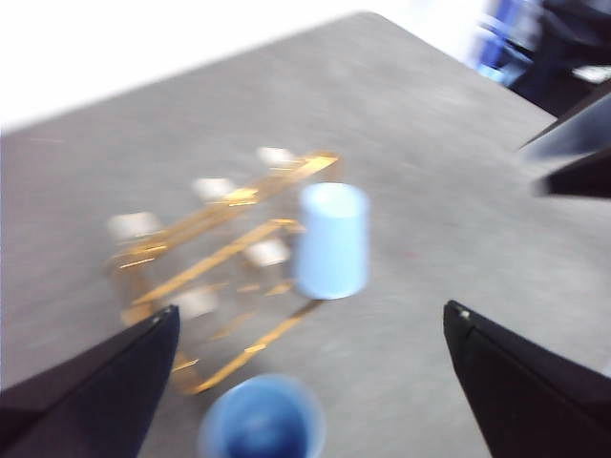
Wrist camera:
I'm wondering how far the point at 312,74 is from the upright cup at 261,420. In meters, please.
Best guess: 0.641 meters.

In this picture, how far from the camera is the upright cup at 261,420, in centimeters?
I'd say 38.7 centimeters.

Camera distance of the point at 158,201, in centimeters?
It's roughly 60.3 centimeters from the lens.

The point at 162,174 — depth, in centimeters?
The depth is 63.6 centimeters.

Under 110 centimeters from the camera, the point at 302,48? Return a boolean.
True

